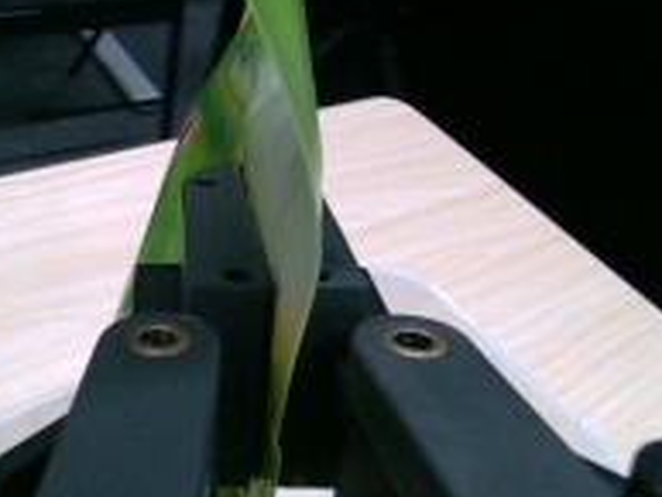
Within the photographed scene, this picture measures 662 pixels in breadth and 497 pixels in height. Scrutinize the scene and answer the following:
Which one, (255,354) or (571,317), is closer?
(255,354)

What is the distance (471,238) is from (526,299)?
0.189 feet

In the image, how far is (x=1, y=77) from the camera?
4.990 ft

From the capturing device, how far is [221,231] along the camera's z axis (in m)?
0.096

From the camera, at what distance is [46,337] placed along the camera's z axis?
1.189 ft

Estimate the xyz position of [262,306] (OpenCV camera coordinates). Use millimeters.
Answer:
(-8, 7, 86)

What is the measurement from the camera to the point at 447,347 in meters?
0.080

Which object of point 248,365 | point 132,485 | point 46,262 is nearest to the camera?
point 132,485

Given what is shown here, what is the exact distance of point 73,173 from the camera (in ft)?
1.500

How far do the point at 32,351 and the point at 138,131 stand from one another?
1246 mm

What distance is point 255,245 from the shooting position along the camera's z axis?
0.094 m

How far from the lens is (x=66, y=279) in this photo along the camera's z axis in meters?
0.393

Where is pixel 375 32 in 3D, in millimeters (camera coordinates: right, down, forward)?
(75, -390, 1369)

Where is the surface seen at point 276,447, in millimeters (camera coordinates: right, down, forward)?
(-7, 23, 87)

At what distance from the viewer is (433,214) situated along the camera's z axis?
1.785 feet

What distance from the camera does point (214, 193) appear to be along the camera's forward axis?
10.9cm

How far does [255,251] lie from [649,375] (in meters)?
0.453

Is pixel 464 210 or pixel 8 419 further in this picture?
pixel 464 210

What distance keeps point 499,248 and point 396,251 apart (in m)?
0.080

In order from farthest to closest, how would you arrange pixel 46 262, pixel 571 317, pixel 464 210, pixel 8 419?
pixel 464 210
pixel 571 317
pixel 46 262
pixel 8 419

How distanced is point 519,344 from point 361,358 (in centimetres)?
41.4

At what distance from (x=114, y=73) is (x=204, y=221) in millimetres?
1642
